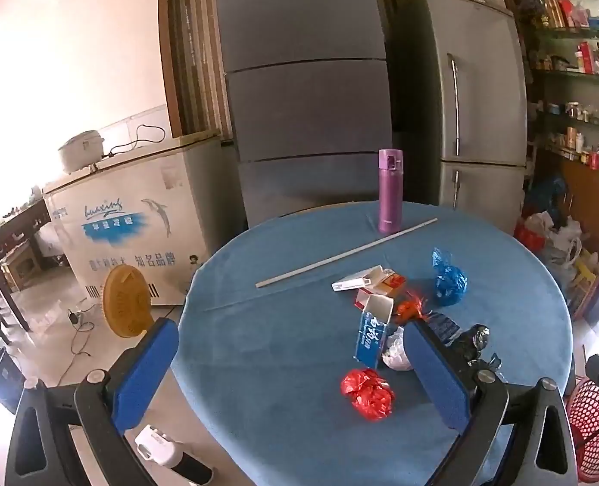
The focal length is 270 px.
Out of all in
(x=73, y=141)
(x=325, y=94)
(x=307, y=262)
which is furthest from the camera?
(x=73, y=141)

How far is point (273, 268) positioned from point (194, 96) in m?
1.426

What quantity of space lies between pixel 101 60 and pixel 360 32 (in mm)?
2012

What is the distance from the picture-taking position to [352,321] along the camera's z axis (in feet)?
1.508

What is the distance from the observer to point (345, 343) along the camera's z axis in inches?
16.27

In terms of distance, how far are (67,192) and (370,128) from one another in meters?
1.498

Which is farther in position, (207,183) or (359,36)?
(207,183)

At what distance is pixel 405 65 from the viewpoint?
3.586ft

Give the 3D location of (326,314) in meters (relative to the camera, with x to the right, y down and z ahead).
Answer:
(0.051, 0.137, 0.490)

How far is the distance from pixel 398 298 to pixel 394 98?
4.728 feet

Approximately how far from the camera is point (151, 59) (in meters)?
1.317

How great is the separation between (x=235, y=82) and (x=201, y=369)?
86.0cm

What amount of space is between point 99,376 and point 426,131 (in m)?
1.315

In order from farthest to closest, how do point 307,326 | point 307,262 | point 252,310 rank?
point 307,262 > point 252,310 > point 307,326

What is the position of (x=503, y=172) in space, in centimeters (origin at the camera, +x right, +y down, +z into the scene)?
(89.8, -30.6, 87.8)

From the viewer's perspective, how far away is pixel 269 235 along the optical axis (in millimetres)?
896

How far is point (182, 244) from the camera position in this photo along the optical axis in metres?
1.109

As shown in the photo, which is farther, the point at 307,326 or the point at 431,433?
the point at 307,326

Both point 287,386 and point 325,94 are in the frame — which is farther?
point 325,94

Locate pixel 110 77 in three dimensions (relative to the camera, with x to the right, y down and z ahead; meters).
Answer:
(-1.434, -1.283, 1.344)

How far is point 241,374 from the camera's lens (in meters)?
0.375

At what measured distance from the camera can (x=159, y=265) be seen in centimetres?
115.3

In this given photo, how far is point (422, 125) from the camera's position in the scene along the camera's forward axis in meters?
1.101
